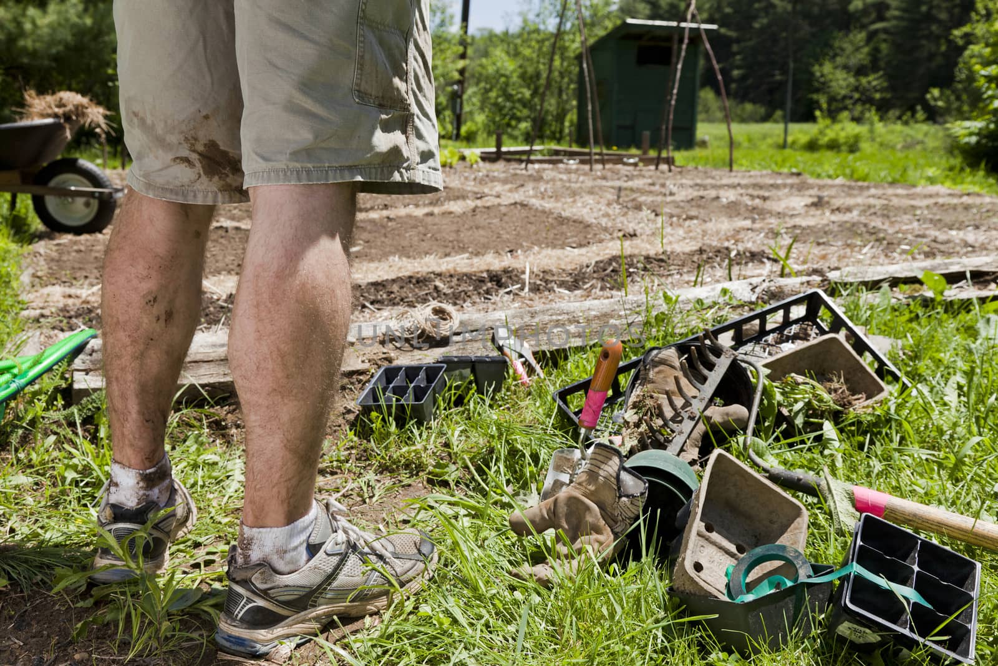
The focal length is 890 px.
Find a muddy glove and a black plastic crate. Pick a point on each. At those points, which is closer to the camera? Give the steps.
Muddy glove: at (585, 514), depth ≈ 113.6 cm
Black plastic crate: at (743, 341), depth ≈ 159.1 cm
Compare the depths: 113.6 < 159.1
Closer to the camera: muddy glove
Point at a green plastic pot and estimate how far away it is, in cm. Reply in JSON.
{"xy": [662, 499], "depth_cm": 115.1}
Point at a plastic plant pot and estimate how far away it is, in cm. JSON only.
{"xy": [761, 614], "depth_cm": 98.2}
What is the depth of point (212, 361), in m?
1.572
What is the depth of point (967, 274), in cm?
207.1
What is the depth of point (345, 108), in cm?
96.1
